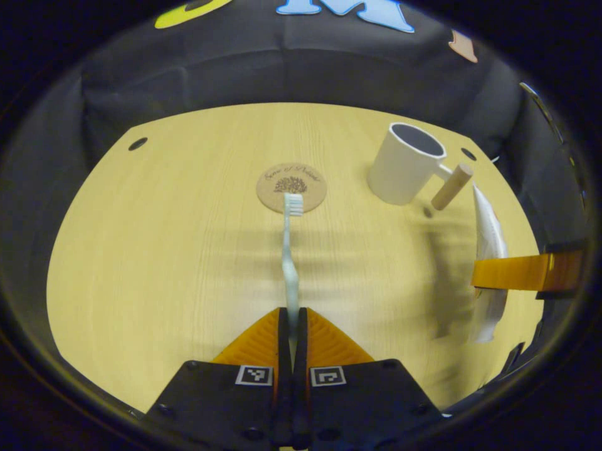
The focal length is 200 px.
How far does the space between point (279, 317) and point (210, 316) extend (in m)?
0.086

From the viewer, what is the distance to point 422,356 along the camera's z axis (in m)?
0.140

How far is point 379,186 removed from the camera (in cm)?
24.3

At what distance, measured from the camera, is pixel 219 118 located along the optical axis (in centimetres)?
36.3

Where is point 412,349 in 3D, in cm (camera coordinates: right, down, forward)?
(12.1, 14.8, 14.6)

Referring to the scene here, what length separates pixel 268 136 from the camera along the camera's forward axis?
1.037 feet

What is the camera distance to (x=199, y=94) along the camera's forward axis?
1.317ft

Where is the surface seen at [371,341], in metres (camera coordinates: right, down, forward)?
(0.070, 0.127, 0.154)

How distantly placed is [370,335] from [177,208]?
11.04 inches

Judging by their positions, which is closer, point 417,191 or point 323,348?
point 323,348

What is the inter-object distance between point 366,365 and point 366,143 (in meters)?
0.369

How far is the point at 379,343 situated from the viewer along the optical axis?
0.501 ft

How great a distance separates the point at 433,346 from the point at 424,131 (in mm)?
303

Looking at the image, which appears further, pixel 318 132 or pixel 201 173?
pixel 318 132

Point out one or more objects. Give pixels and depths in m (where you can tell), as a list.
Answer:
- round cork coaster (291, 186): 0.246 m
- cup (403, 164): 0.194 m
- toothpaste (489, 250)
- pale toothbrush (291, 284): 0.132 m

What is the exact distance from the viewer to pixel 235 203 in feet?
0.760

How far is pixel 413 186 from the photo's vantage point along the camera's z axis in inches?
8.46
